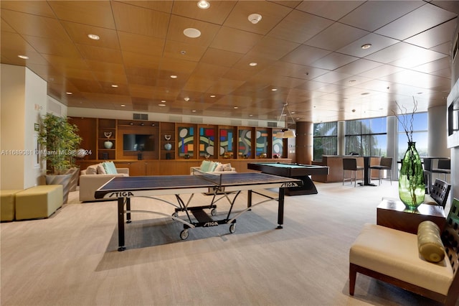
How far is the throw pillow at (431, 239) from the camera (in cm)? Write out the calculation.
Edges: (424, 221), (434, 263)
Actual size: about 34.9 cm
Apparent size = sqrt((434 - 424)^2 + (263 - 221)^2) = 43 px
Focal length: about 220 px
Depth = focal length * actual size / apparent size = 220 * 34.9 / 43 = 178.6 cm
